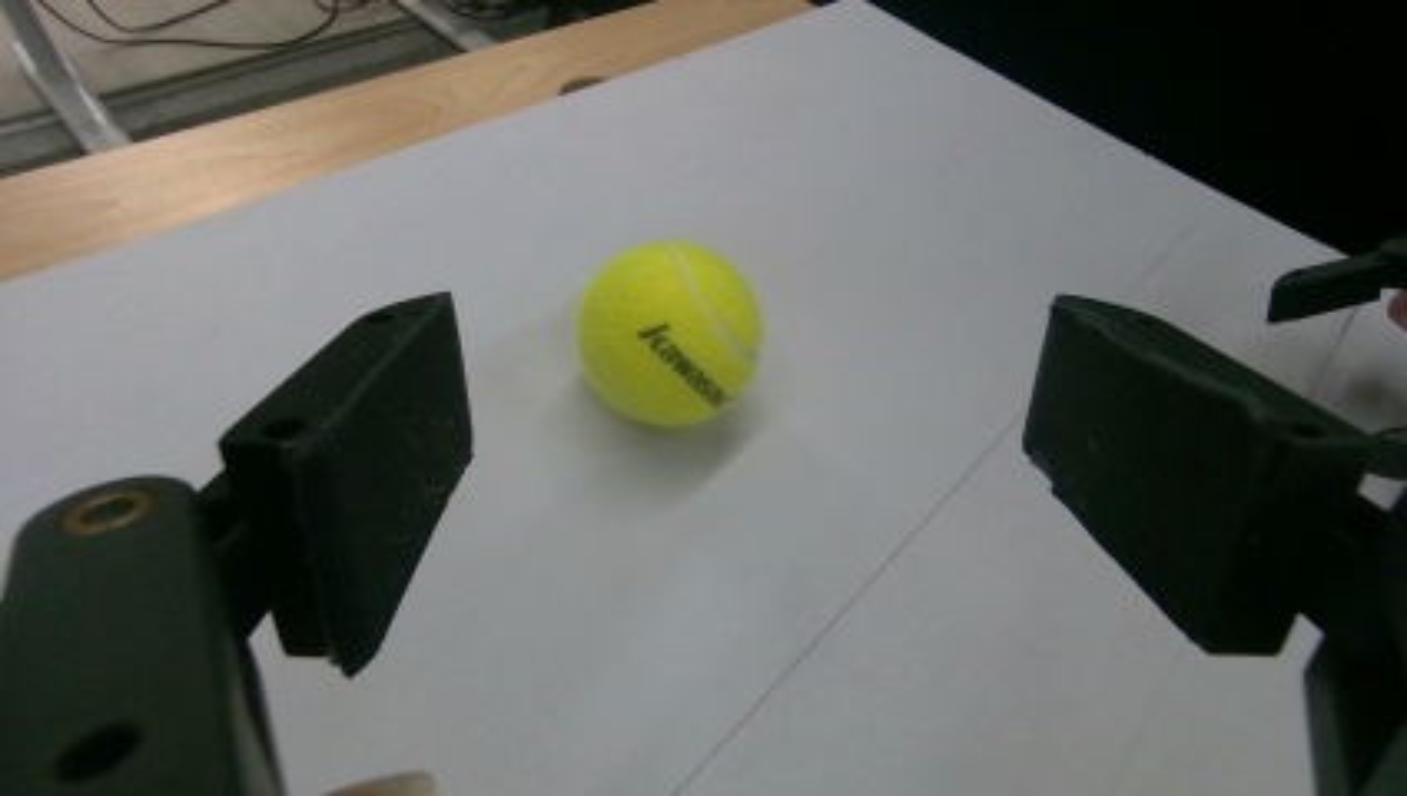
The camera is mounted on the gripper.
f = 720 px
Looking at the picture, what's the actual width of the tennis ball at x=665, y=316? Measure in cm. approx. 6.2 cm
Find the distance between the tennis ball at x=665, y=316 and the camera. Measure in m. approx. 0.230 m
